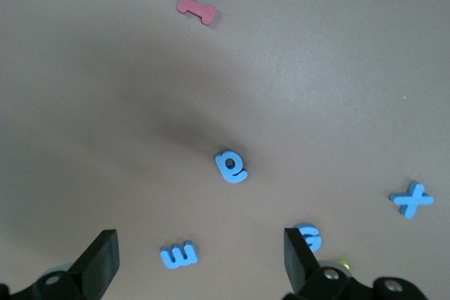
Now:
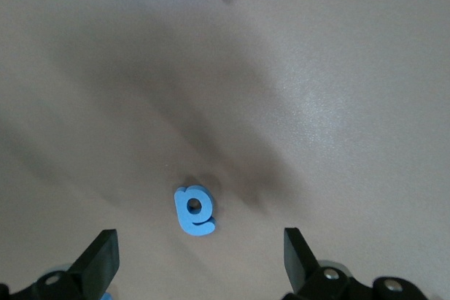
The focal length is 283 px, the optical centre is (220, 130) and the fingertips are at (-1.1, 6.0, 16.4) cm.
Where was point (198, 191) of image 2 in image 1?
[230, 153]
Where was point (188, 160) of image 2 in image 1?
[218, 136]
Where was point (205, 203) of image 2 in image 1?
[236, 160]
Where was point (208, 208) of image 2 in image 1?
[240, 162]
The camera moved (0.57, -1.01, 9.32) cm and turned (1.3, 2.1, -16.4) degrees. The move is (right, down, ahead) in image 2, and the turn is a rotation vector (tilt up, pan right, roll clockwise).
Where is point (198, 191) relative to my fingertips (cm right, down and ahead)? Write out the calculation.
In image 1: (230, 153)
Lens distortion: small
Without the rotation = (230, 153) rotated by (-1.3, -2.1, 16.4) degrees = (212, 160)
Disparity in y = 160 - 191 = -31 px
Pixels from centre = 160 - 130 = 30 px
Depth = (focal length × move down - pixels from centre × move ahead) / disparity = (283 × (-1.01) - 30 × 9.32) / (-31) = (-285.83 - 279.6) / (-31) = -565.43 / (-31) = 18.2 cm
Right of the camera = (x - centre x) × depth / focal length = (198 - 220) × 18.2 / 283 = -1.4 cm
Down from the camera = (y - centre y) × depth / focal length = (191 - 130) × 18.2 / 283 = 3.9 cm
Offset = (right, down, depth) - fingertips = (-1.4, 3.9, 18.2) - (-1.1, 6.0, 16.4) = (-0.3, -2.1, 1.8) cm
If I closed now, would that point be between the fingertips? no
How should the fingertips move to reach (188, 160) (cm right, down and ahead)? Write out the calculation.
In image 1: (218, 136)
Lens distortion: small
Without the rotation = (218, 136) rotated by (-1.3, -2.1, 16.4) degrees = (205, 140)
Disparity in y = 140 - 160 = -20 px
Pixels from centre = 140 - 130 = 10 px
Depth = (focal length × move down - pixels from centre × move ahead) / disparity = (283 × (-1.01) - 10 × 9.32) / (-20) = (-285.83 - 93.2) / (-20) = -379.03 / (-20) = 19.0 cm
Right of the camera = (x - centre x) × depth / focal length = (188 - 220) × 19.0 / 283 = -2.1 cm
Down from the camera = (y - centre y) × depth / focal length = (160 - 130) × 19.0 / 283 = 2.0 cm
Offset = (right, down, depth) - fingertips = (-2.1, 2.0, 19.0) - (-1.1, 6.0, 16.4) = (-1.0, -4.0, 2.6) cm
If I closed now, would that point be between the fingertips? no
